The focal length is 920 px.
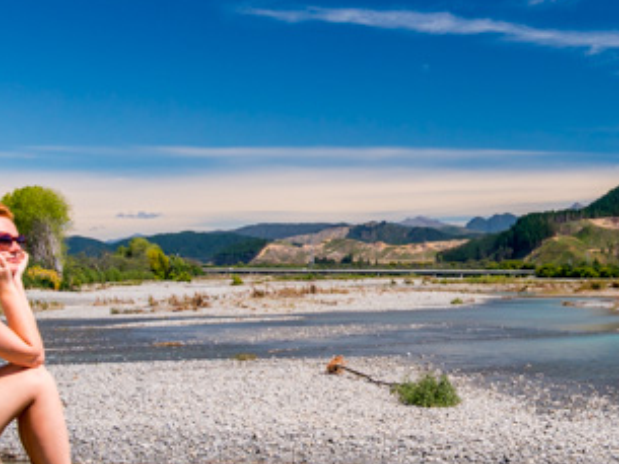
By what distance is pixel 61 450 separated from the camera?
200 inches

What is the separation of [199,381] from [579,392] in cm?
998

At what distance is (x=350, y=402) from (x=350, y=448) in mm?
4516

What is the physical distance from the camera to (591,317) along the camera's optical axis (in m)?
51.8

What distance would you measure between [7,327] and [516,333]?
3771 cm

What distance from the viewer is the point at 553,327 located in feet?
146

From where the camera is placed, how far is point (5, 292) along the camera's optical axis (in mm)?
5372

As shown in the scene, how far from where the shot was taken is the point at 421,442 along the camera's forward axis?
52.9ft

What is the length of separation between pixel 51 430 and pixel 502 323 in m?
44.9

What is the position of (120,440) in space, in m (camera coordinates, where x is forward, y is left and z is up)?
(17.76, 3.41, -3.95)

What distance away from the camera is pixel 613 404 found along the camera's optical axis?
19738mm

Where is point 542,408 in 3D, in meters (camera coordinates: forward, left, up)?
(19.56, -5.14, -3.89)

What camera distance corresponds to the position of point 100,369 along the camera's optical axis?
2897 centimetres

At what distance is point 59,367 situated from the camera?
30085 mm

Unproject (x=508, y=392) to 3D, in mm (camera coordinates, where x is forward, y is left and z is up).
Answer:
(22268, -4949, -3989)

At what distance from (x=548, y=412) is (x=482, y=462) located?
4.77m

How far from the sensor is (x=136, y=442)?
57.7ft

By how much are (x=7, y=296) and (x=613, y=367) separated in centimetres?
2416
